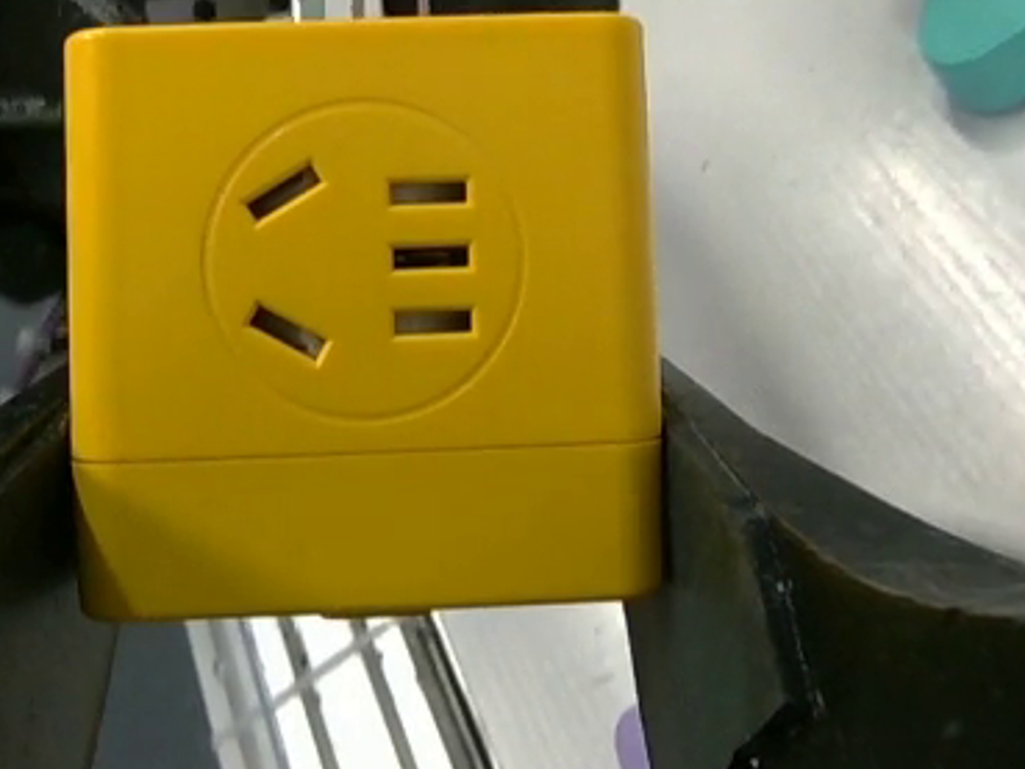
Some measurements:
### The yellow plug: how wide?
57 mm

